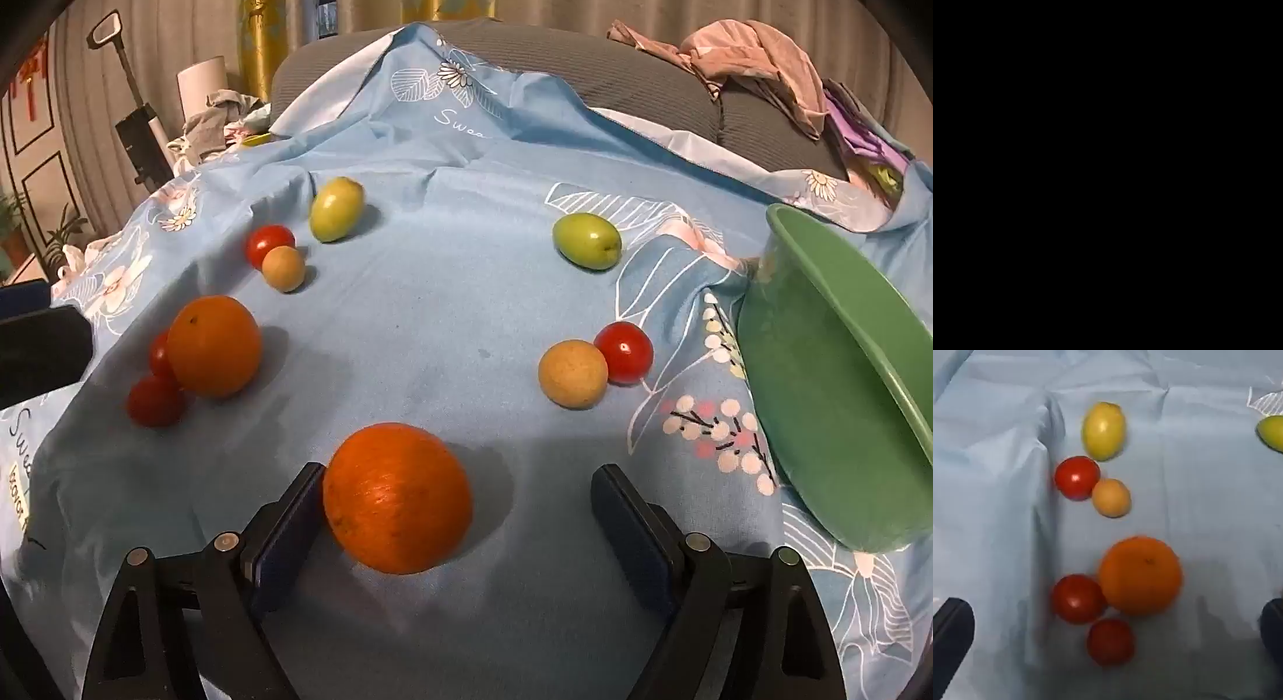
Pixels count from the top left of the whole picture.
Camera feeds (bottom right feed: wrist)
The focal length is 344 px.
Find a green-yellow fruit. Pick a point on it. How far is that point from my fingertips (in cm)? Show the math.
Where the fingertips would meet: at (1120, 593), depth ~ 13.1 cm
Green-yellow fruit: at (1103, 430), depth ~ 26.6 cm
Forward = object depth - fingertip depth = 26.6 - 13.1 = 13.5 cm
Right of the fingertips ~ -1.4 cm
Down from the fingertips ~ -9.3 cm
Total distance = sqrt(forward**2 + right**2 + down**2) = sqrt(13.5**2 + (-1.4)**2 + (-9.3)**2) = 16.5 cm
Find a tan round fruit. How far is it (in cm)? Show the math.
Location: (1111, 498)
Edges: (1091, 498), (1131, 498)
Span in the image = 1131 - 1091 = 40 px
True span ~ 2.7 cm
Distance from the camera = focal length * true span / span in the image = 344 * 2.7 / 40 = 23.2 cm
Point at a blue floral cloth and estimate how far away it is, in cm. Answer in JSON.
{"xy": [1176, 373], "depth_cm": 36.2}
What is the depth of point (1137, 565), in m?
0.173
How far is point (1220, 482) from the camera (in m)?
0.270
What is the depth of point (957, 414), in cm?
28.6
